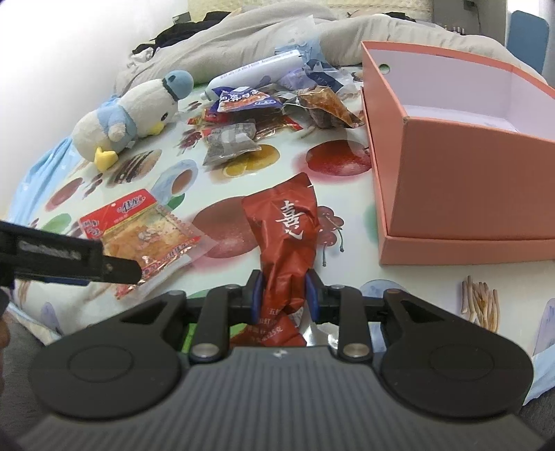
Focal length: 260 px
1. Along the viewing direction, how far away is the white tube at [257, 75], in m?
0.476 m
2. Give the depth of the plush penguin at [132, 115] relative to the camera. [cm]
38.7 cm
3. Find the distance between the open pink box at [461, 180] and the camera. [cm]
12.1 cm
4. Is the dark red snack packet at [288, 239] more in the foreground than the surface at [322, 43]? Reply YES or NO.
YES
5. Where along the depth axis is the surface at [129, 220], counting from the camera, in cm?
26.3 cm
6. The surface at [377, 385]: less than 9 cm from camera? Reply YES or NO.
YES
